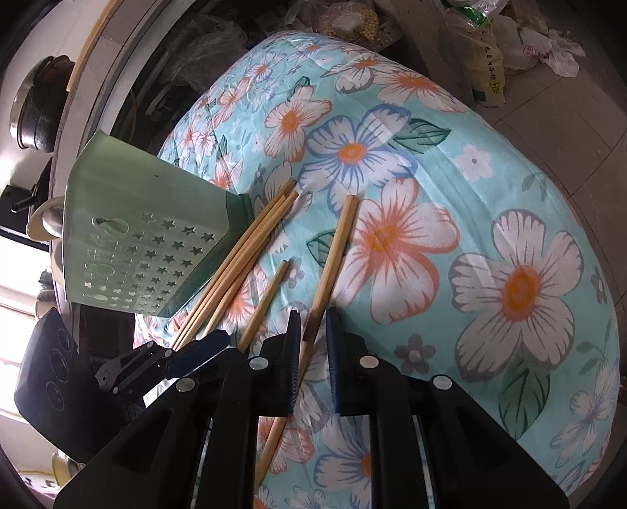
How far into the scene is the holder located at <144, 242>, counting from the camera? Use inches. 5.7 inches
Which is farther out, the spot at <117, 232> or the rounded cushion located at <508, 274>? The spot at <117, 232>
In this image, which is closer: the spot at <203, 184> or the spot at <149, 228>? The spot at <149, 228>
